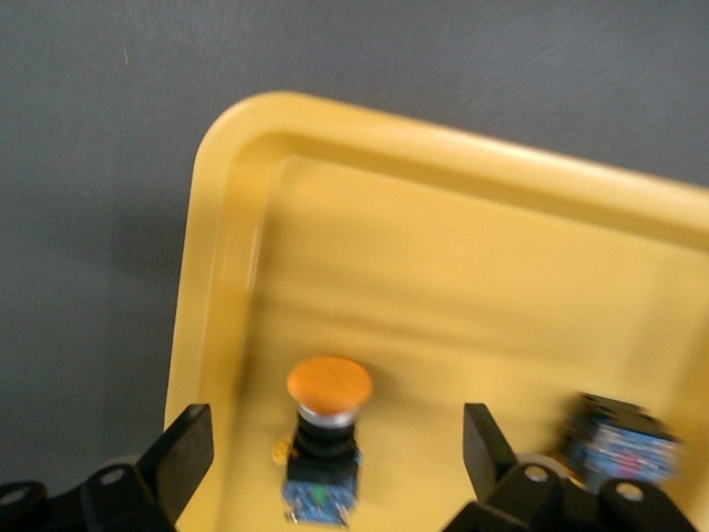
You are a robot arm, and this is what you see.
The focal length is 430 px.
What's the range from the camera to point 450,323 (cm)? ~21.1 cm
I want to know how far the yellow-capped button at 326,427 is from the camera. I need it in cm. ~19.2 cm
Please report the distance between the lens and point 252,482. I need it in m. ~0.241 m
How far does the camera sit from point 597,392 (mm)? ~214 mm
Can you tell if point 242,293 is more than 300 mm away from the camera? no
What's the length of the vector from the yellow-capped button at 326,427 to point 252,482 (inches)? ~3.3 in
